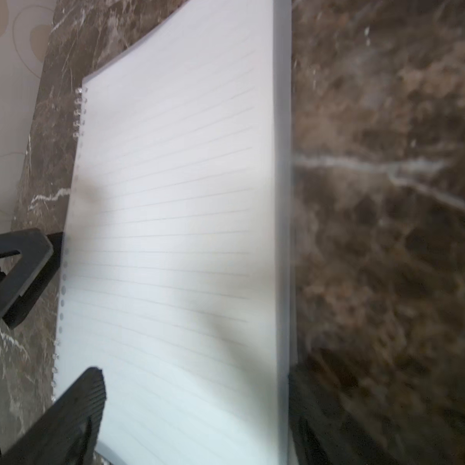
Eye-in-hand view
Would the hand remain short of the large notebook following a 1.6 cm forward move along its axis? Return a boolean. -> True
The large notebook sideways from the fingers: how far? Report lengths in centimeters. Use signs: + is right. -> -1.1
